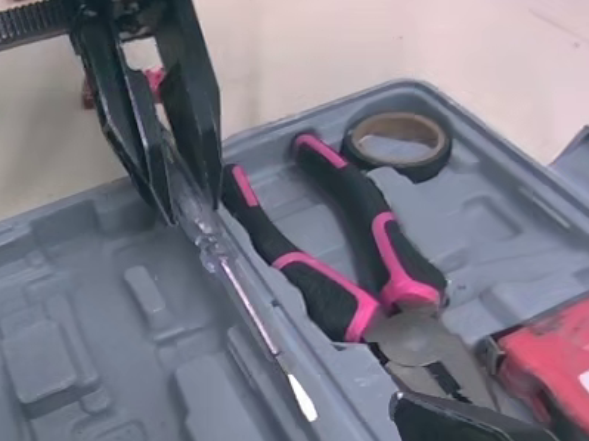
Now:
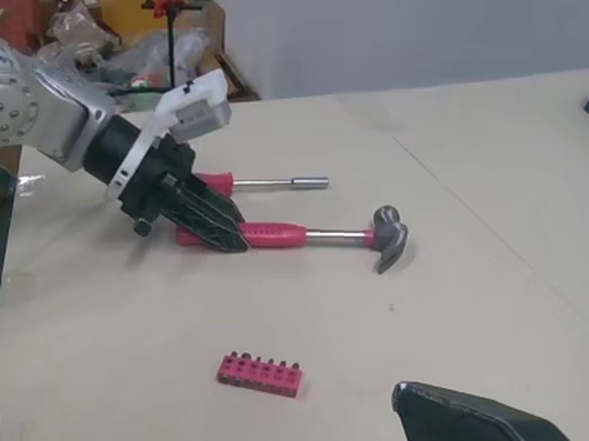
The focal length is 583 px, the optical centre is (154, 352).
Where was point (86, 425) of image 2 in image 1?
out of view
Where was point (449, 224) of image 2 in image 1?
out of view
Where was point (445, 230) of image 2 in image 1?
out of view
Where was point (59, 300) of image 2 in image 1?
out of view
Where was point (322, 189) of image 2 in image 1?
out of view
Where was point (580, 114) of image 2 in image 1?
out of view
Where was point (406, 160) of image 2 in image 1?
out of view
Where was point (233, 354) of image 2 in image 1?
hidden
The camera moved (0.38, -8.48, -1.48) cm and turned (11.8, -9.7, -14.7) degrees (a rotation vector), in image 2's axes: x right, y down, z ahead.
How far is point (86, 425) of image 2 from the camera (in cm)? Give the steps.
Same point in image 1: out of view, so can't triangulate
Depth by eye ≈ 33.9 cm
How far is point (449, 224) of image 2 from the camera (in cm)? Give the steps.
Same point in image 1: out of view, so can't triangulate
Depth by eye ≈ 47.9 cm
